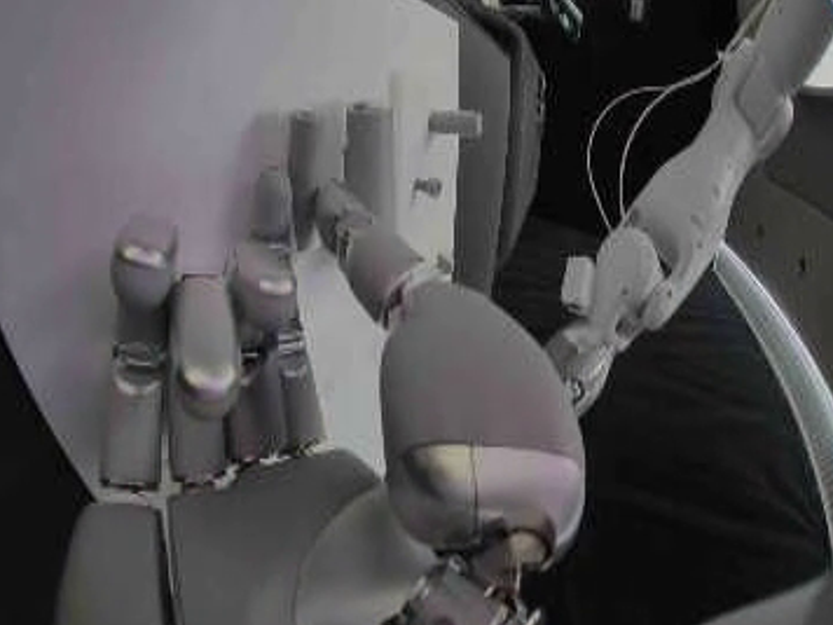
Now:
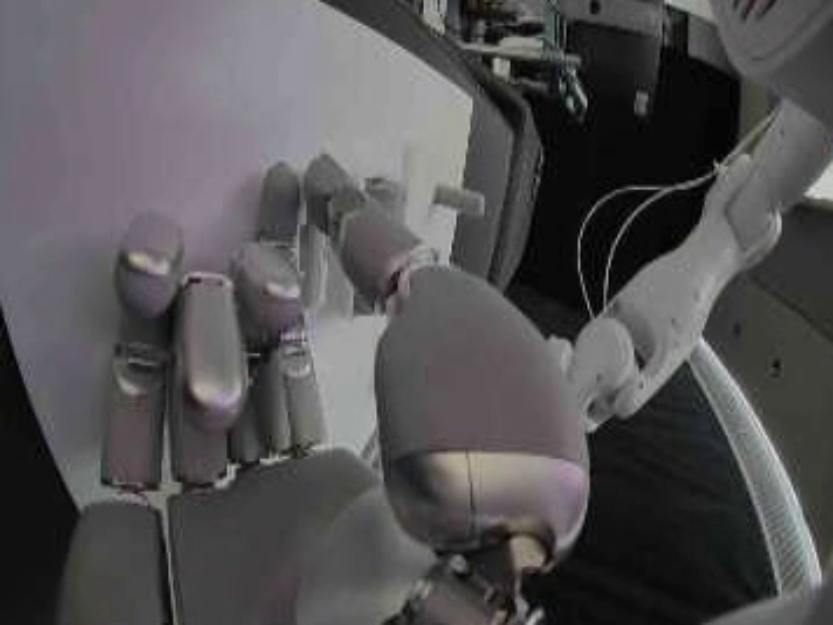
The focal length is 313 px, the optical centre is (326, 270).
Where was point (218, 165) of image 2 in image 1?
[195, 125]
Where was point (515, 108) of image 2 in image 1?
[510, 36]
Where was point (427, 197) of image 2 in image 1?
[420, 126]
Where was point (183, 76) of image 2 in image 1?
[146, 44]
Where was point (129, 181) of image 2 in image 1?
[105, 159]
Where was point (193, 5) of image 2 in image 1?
out of view
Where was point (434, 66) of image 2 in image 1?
out of view
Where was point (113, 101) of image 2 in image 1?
[78, 85]
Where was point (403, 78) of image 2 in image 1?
[381, 11]
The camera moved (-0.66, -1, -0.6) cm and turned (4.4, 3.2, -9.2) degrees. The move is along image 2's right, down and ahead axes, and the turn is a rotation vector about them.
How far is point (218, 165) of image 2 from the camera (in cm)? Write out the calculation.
Match in image 1: (195, 125)
Lens distortion: too large to triangulate
Depth by eye ≈ 10.9 cm
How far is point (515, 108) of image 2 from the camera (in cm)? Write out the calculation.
Match in image 1: (510, 36)
Lens distortion: too large to triangulate
Depth by eye ≈ 82.6 cm
